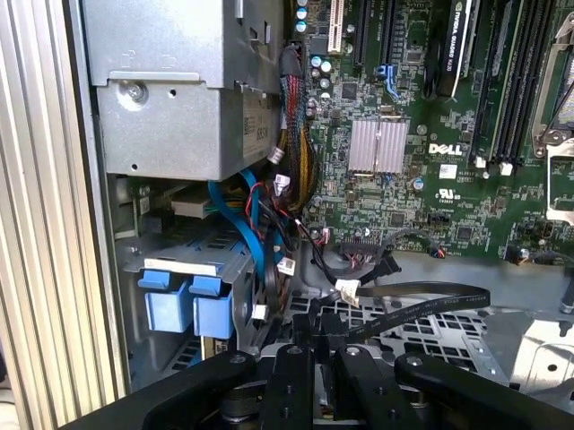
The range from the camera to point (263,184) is 24 centimetres.
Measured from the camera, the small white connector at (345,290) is 23 centimetres away.
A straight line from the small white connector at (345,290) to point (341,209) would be 11 centimetres long.
